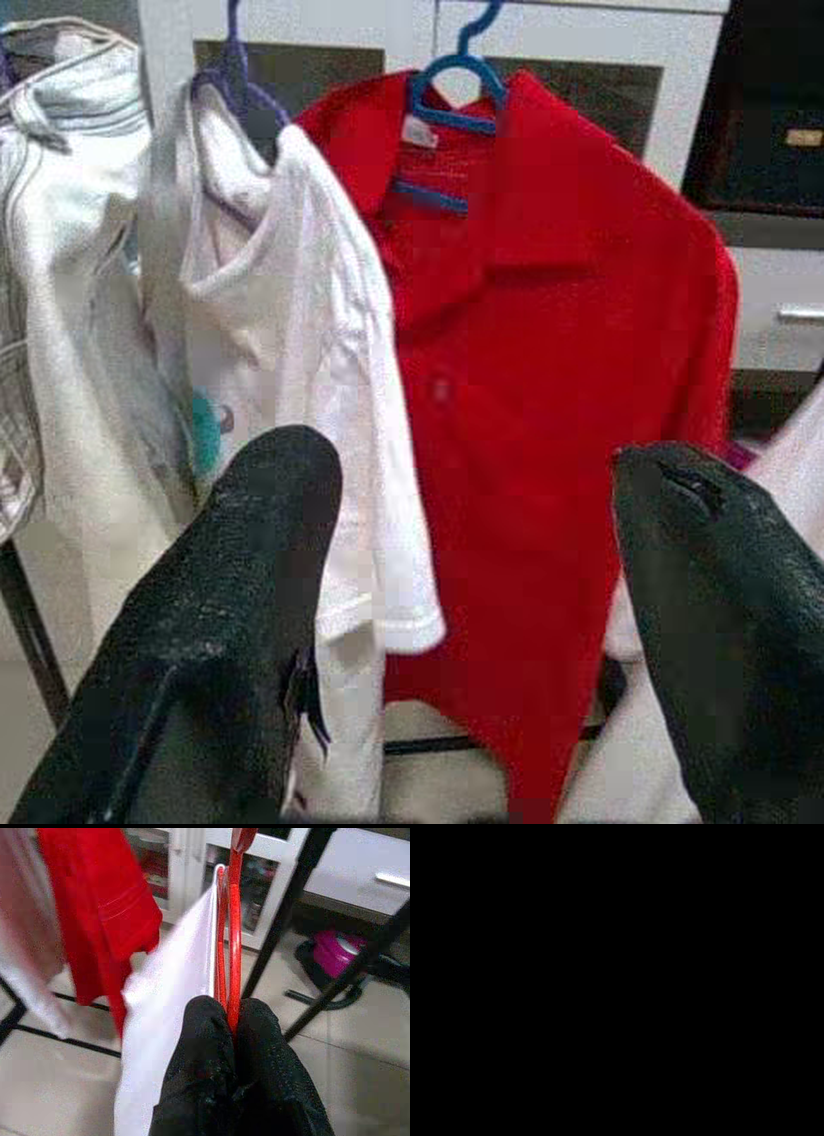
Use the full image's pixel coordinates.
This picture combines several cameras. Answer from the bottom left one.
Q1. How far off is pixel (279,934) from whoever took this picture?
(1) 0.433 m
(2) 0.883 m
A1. (1)

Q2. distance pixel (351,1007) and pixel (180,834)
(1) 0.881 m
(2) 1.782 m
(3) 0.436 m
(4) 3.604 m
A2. (1)

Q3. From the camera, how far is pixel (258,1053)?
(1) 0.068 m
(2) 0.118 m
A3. (1)

